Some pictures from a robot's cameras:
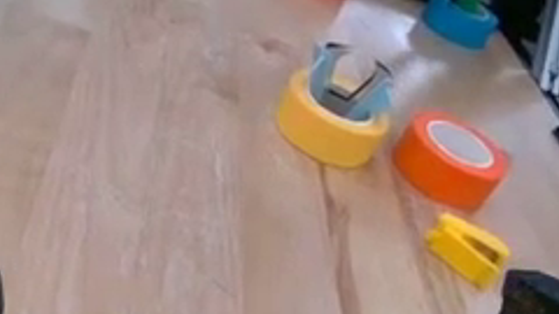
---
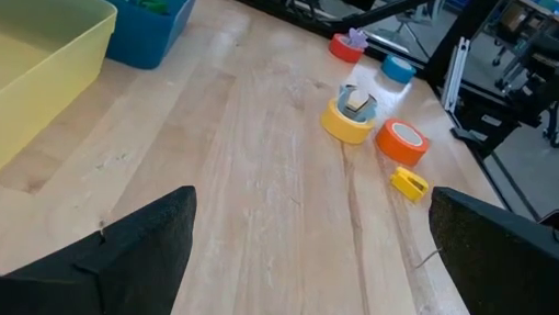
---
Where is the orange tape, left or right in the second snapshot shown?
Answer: Right.
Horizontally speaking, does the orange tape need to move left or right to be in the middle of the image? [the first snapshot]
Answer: Left.
